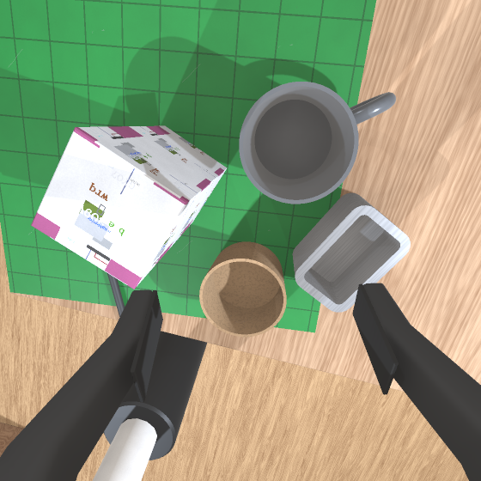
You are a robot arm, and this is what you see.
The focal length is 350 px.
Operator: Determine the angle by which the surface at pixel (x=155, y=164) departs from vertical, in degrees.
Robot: ~0°
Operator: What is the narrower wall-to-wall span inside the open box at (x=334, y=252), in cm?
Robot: ~4.2 cm
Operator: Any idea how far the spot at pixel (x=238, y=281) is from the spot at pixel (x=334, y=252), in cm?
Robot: ~9.7 cm
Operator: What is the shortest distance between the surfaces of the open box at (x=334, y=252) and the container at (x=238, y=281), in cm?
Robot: ~1.1 cm
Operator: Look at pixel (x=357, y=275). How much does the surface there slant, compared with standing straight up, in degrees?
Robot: ~0°
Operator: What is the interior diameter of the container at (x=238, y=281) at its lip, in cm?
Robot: ~7.1 cm
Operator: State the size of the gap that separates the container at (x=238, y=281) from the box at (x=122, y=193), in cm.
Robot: ~3.8 cm
